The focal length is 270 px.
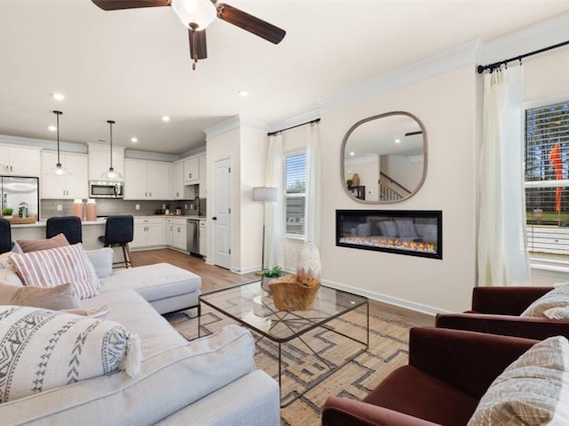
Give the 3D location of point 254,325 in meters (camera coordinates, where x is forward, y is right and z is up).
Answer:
(1.75, -0.19, -0.72)

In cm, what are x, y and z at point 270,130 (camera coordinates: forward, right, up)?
(479, -25, 145)

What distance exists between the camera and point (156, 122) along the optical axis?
4665 millimetres

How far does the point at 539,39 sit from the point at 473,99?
61cm

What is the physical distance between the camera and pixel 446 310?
279 cm

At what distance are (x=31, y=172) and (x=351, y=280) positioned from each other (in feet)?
20.8

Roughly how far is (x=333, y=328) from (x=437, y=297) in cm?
117

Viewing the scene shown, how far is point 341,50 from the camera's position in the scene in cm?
262

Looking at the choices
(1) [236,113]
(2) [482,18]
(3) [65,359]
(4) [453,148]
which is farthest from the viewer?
(1) [236,113]

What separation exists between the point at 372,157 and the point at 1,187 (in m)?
6.44

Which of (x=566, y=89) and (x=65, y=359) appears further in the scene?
(x=566, y=89)

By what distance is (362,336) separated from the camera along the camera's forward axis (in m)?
2.41

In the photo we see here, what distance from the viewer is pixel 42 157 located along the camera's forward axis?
18.2 ft

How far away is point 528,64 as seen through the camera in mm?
2507

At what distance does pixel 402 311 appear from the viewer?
2.98m

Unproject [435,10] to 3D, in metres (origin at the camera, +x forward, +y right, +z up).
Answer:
(2.14, 1.14, 1.55)

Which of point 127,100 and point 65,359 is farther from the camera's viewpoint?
point 127,100

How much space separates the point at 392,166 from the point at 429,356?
2383mm

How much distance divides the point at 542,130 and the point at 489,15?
111 cm

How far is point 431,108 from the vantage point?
2890 mm

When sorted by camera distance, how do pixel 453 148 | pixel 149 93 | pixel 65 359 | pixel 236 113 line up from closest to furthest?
pixel 65 359 < pixel 453 148 < pixel 149 93 < pixel 236 113

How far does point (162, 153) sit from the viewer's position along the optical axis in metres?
7.27

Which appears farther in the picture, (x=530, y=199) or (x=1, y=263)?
(x=530, y=199)
